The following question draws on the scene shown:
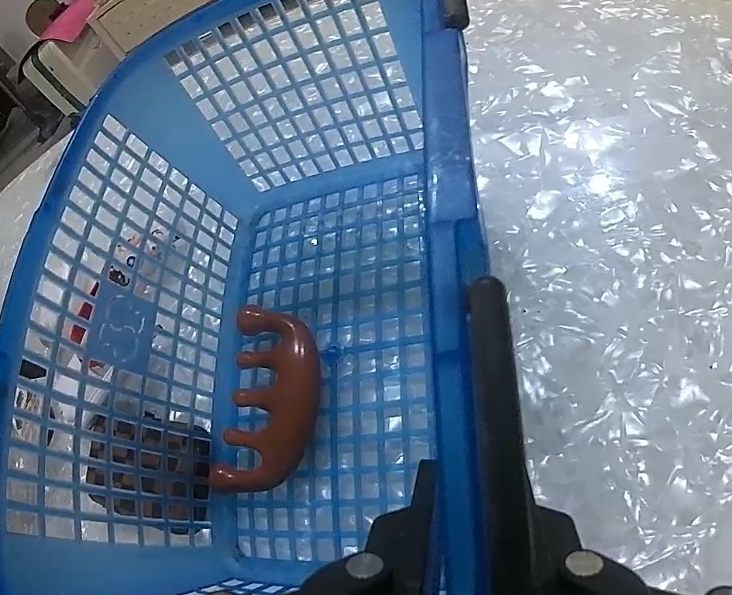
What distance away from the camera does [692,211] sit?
0.668 ft

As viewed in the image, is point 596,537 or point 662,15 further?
point 662,15

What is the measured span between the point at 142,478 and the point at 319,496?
8.6cm

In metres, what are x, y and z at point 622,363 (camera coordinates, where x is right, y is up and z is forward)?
(0.113, -0.028, 0.188)

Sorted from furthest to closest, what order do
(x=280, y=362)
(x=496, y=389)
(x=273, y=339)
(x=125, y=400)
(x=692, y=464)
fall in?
(x=273, y=339), (x=280, y=362), (x=125, y=400), (x=692, y=464), (x=496, y=389)

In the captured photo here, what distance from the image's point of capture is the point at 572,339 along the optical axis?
202 mm

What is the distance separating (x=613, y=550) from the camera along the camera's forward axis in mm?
156

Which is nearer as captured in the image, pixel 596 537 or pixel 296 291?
pixel 596 537

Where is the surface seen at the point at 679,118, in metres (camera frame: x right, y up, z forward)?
(0.182, 0.117, 0.229)

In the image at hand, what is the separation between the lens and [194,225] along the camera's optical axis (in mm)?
263

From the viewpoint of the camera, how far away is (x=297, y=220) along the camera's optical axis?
0.287m

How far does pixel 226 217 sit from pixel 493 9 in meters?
0.266

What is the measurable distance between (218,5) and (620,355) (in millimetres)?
252

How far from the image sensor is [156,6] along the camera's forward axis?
1.376 metres

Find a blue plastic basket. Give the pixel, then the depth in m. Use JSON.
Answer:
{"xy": [281, 79], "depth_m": 0.233}

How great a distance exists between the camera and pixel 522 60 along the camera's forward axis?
0.293 meters

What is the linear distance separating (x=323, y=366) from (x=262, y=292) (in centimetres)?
6.5

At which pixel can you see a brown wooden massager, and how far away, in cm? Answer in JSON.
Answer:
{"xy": [277, 400], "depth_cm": 21.5}

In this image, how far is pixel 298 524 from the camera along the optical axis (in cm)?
20.8
